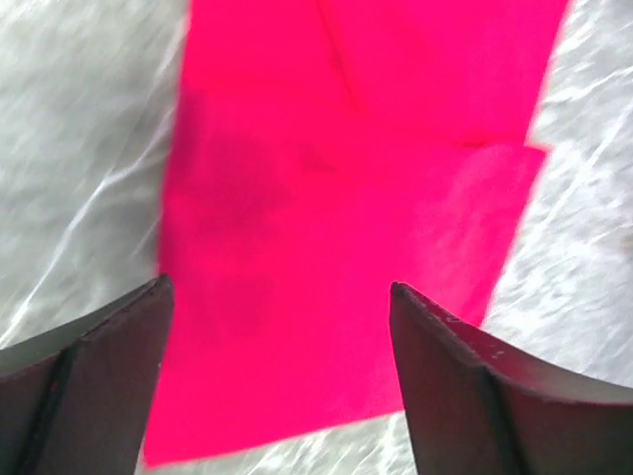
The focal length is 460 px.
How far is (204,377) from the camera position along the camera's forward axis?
0.808 ft

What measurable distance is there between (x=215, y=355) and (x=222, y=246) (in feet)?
0.205

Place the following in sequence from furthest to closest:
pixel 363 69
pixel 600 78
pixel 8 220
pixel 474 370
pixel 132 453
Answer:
pixel 600 78
pixel 363 69
pixel 8 220
pixel 132 453
pixel 474 370

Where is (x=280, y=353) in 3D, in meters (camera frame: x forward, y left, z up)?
(0.268, 0.021, -0.068)

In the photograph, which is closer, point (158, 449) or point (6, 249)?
point (6, 249)

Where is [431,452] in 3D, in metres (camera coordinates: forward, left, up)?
(0.105, -0.026, -0.049)

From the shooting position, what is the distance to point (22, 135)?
17.4 cm

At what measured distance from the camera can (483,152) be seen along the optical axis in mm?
294

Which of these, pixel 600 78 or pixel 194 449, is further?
pixel 600 78

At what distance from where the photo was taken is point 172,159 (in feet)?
0.670

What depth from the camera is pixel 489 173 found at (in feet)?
0.996

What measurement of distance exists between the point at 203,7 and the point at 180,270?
0.119 metres

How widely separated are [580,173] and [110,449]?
386 mm

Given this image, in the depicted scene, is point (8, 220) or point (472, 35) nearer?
point (8, 220)

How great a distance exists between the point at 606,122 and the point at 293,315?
294 millimetres

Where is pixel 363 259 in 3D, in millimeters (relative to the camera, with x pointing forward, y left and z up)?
(271, -27, -13)

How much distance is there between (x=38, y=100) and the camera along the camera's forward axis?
0.565 feet

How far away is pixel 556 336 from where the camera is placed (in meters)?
0.448

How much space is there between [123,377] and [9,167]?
119 millimetres

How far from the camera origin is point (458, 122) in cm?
27.8

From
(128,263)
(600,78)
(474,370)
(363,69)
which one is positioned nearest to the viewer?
(474,370)

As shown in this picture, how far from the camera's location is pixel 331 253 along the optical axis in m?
0.257
